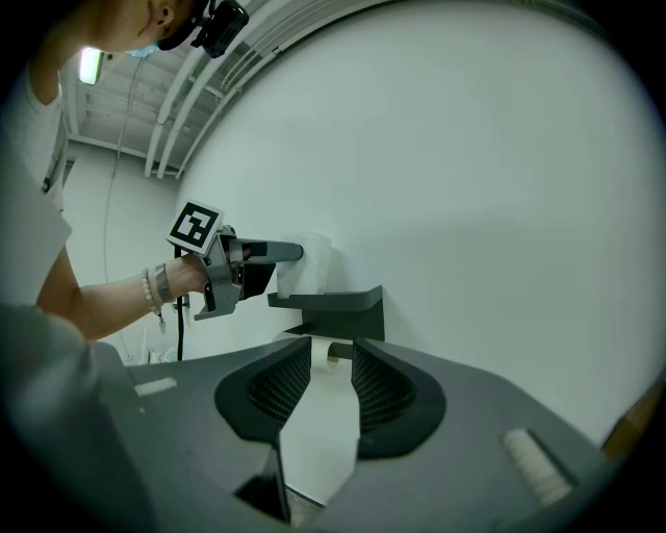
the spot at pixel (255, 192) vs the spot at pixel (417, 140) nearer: The spot at pixel (417, 140).
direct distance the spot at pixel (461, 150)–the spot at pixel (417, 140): 69 millimetres.
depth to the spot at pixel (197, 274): 172 millimetres.
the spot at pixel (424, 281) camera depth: 187 millimetres.
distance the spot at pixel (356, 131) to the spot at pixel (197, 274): 361 millimetres.
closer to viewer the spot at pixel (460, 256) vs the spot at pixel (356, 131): The spot at pixel (460, 256).
